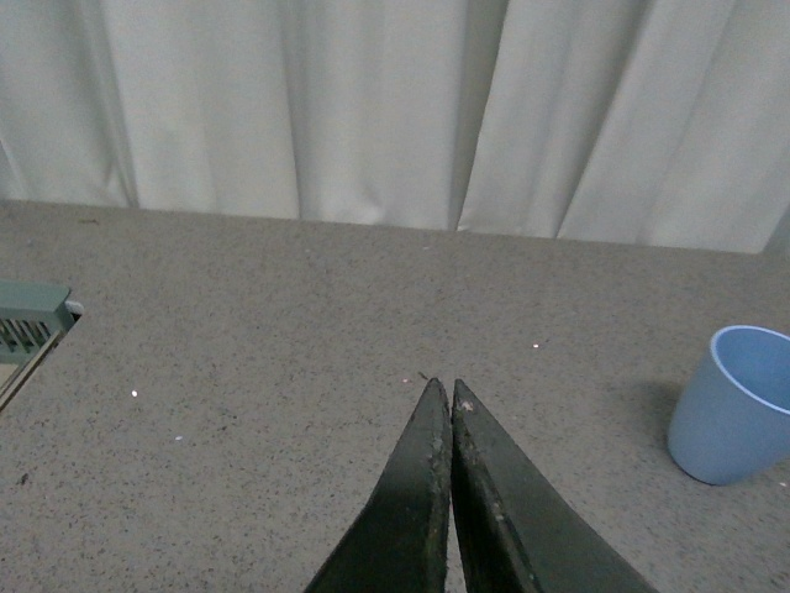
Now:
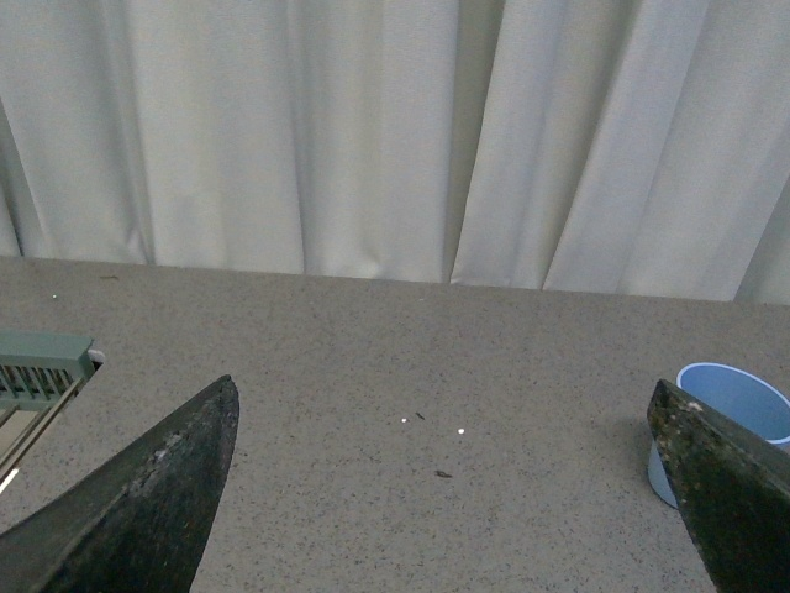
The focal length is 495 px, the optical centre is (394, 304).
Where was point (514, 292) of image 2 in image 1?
[525, 241]
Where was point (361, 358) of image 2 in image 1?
[360, 312]
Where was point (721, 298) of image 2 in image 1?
[749, 250]
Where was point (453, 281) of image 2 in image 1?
[461, 227]
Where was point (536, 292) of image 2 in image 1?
[549, 241]
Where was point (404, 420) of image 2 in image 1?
[405, 380]
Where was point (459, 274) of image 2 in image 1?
[467, 220]
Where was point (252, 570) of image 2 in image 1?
[241, 542]
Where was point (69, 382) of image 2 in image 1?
[48, 334]
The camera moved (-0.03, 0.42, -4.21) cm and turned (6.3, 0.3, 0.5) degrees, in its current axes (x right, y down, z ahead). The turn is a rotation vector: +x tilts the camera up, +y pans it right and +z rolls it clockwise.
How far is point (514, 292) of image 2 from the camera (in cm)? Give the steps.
Match in image 1: (525, 241)
Lens distortion: small
Without the rotation = (525, 241) rotated by (-6.3, -0.3, -0.5) degrees = (521, 295)
Disparity in x = 521 - 514 = 7 px, too small to triangulate
Estimated depth ≈ 65.6 cm
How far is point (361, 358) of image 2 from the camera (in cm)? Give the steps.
Match in image 1: (360, 312)
Lens distortion: small
Without the rotation = (360, 312) rotated by (-6.3, -0.3, -0.5) degrees = (357, 367)
Disparity in y = 367 - 358 = 9 px, too small to triangulate
Estimated depth ≈ 52.7 cm
